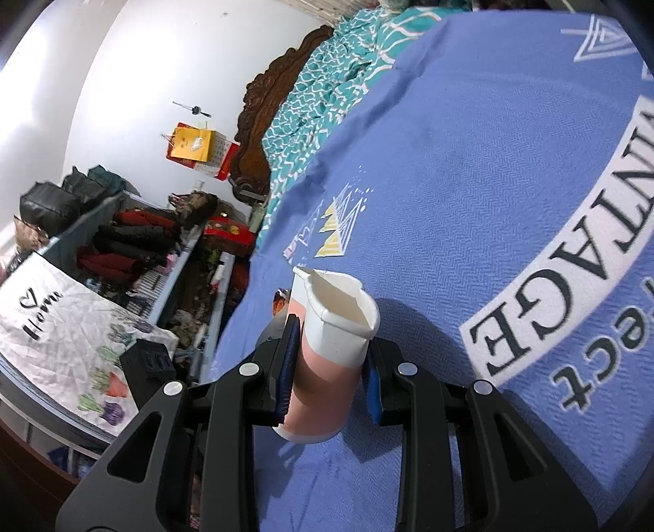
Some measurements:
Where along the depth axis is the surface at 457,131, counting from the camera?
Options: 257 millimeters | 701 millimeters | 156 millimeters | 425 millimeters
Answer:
156 millimeters
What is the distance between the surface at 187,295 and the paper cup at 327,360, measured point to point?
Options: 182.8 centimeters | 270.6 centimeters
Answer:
182.8 centimeters
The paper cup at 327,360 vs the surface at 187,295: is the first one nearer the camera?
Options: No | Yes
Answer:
Yes
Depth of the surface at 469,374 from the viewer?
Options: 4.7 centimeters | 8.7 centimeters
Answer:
8.7 centimeters
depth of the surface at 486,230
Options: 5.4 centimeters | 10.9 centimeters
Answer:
10.9 centimeters
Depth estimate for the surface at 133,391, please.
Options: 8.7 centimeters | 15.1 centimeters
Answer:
15.1 centimeters
